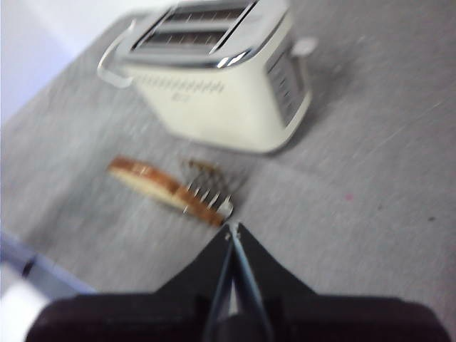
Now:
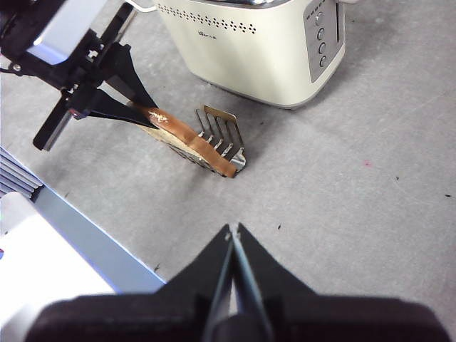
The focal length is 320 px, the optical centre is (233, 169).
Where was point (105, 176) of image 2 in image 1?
[92, 241]
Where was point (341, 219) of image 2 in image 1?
[332, 254]
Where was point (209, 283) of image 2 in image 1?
on the gripper
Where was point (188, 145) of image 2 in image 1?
[173, 195]
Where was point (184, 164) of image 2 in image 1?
[171, 219]
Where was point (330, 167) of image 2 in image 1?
[314, 204]
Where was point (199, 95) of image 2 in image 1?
[181, 152]
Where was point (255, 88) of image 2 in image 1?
[233, 139]
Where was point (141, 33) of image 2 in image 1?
[122, 102]
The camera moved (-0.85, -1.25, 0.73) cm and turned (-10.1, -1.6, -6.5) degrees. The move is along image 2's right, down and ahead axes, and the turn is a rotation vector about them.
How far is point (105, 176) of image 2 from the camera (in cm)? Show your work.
In image 1: (92, 241)
Lens distortion: small
Corrected for the turn = (92, 241) rotated by (10.1, 1.6, 6.5) degrees = (101, 168)
Parallax in y = 168 - 176 = -8 px, too small to triangulate
Depth by eye: about 51.0 cm
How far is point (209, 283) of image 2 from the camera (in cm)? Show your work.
In image 1: it moves with the camera, so can't triangulate
Depth by eye: about 8.3 cm
